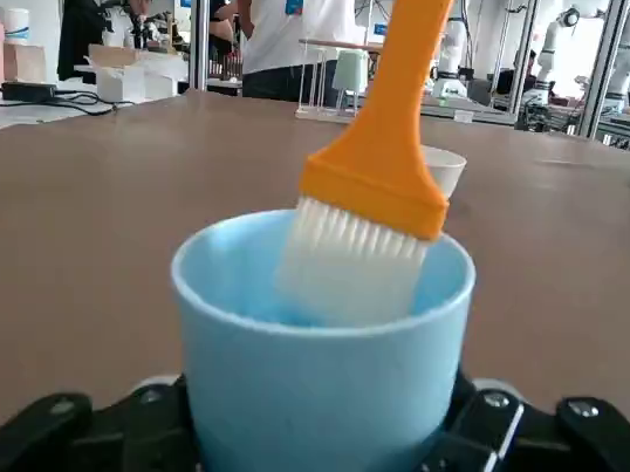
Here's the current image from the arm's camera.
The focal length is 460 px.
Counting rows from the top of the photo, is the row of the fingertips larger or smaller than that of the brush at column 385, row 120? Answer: larger
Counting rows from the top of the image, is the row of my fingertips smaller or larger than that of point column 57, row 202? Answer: larger
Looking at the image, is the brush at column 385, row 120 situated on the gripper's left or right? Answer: right
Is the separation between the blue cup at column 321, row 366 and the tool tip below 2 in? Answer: no
